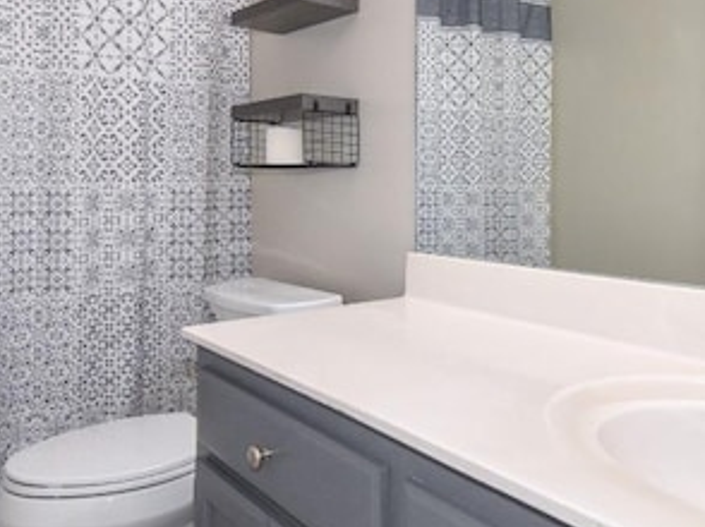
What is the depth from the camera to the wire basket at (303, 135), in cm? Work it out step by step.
Edge pixels: (230, 131), (360, 131)
Actual size across the view ≈ 34.4 cm
Size in pixels = 360 - 230 = 130 px
Focal length ≈ 670 px
Depth = focal length × actual size / size in pixels = 670 × 34.4 / 130 = 177.3 cm
